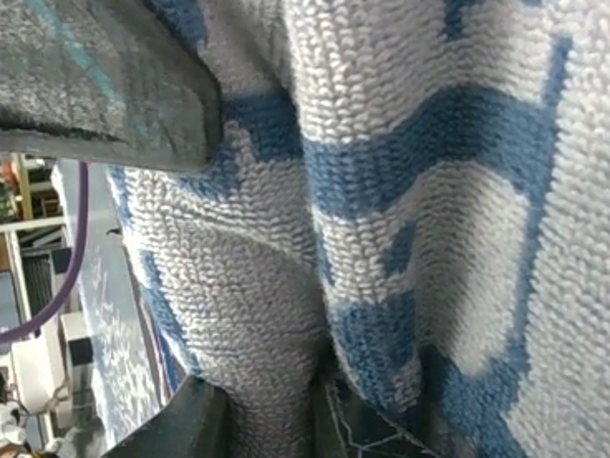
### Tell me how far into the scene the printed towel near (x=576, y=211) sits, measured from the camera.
8.1 cm.

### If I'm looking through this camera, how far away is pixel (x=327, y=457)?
10.4 cm.

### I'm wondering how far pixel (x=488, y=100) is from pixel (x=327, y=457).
5.5 cm.

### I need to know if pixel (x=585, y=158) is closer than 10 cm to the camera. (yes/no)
Yes.

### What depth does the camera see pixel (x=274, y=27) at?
9.1 cm.

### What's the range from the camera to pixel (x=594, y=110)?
7.4 cm.

